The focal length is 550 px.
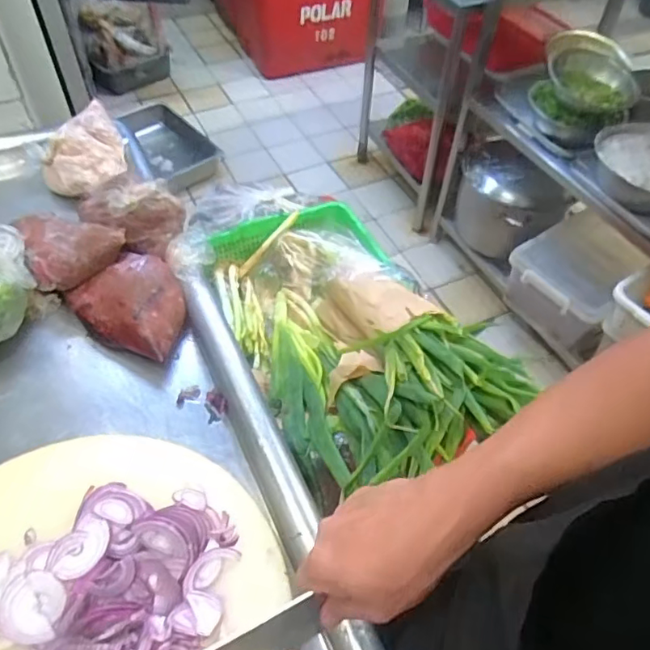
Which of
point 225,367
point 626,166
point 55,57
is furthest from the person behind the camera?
point 626,166

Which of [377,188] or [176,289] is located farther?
[377,188]

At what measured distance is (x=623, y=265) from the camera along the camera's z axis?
150.4cm

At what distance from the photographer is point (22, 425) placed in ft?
2.188

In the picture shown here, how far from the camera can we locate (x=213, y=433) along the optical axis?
0.659m

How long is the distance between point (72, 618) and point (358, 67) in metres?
2.576

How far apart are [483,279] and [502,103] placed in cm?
56.0

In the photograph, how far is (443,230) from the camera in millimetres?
1924

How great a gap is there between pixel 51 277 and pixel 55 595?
16.15 inches

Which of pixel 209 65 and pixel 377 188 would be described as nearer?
pixel 377 188

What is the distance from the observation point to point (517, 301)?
1.590 meters

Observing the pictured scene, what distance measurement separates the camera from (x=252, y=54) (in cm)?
246.2

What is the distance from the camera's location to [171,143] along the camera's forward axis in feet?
7.372

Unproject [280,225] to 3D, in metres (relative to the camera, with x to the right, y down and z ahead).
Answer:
(-0.088, -0.197, 1.089)

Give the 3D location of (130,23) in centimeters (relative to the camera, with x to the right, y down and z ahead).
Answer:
(-82.9, -128.8, 232.9)

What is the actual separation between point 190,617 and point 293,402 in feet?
1.261

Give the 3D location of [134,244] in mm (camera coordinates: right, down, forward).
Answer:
(-274, -116, 786)

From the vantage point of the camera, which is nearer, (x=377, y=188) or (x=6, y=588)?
(x=6, y=588)

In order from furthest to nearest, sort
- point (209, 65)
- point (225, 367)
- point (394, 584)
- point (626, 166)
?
point (209, 65) > point (626, 166) > point (225, 367) > point (394, 584)

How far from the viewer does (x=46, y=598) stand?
46.3 centimetres

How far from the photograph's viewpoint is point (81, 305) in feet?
2.396

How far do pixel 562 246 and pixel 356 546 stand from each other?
1.417 m

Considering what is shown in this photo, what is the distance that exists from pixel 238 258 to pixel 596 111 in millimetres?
960
